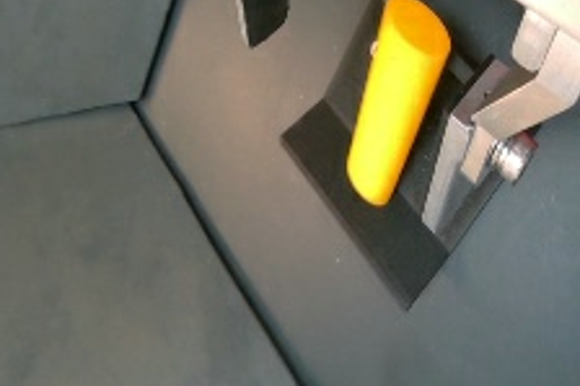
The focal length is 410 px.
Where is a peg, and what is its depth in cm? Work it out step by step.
Position in the image: (397, 97)
Opposite edges: (364, 93), (425, 108)
Apparent size = √((425 - 364)² + (108 - 93)²) = 63 px
True size ≈ 3.3 cm
Depth = focal length × true size / apparent size = 410 × 3.3 / 63 = 21.5 cm
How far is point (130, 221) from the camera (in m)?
0.372
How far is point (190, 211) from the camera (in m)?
0.376
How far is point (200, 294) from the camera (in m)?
0.349
